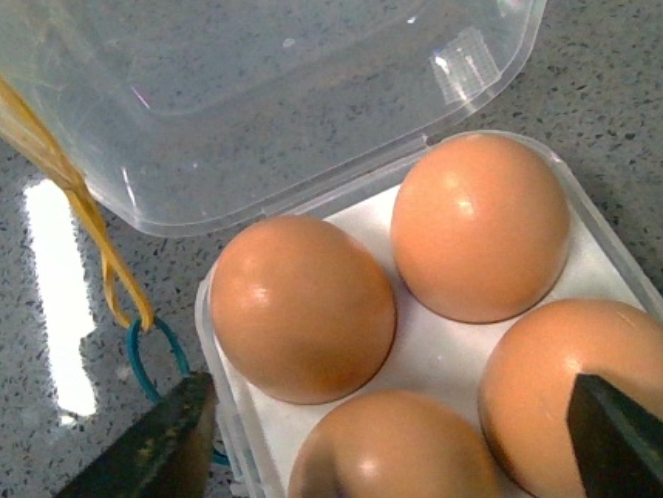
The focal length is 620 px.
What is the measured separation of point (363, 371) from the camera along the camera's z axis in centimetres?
14.0

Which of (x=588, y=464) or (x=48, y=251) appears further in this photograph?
(x=48, y=251)

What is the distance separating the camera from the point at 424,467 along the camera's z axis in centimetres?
11.0

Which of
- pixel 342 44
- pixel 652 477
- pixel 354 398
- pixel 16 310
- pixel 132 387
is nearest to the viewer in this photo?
pixel 652 477

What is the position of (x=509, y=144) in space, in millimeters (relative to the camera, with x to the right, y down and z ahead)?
(40, -23, 137)

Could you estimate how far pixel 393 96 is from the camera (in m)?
0.227

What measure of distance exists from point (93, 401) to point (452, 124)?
0.491ft

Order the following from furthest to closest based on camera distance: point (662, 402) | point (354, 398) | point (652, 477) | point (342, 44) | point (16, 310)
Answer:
point (342, 44) > point (16, 310) > point (354, 398) > point (662, 402) > point (652, 477)

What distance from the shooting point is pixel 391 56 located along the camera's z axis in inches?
9.27

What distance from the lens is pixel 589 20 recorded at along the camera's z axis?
0.223 metres

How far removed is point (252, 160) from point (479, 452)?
0.469 ft

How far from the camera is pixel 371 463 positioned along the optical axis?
4.44 inches

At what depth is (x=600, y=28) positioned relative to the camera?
0.724 ft

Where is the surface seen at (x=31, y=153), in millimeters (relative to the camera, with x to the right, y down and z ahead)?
(-50, -16, 102)

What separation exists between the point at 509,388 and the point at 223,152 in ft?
0.494

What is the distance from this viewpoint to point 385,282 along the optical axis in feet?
0.484

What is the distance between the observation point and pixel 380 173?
165mm

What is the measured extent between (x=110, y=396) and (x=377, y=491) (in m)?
0.111

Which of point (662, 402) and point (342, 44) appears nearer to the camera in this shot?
point (662, 402)

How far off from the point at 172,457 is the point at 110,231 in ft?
0.514

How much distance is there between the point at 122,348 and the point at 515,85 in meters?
0.160

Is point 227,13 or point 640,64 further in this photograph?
point 227,13

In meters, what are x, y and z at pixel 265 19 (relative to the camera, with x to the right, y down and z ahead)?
(-0.028, -0.095, 0.256)
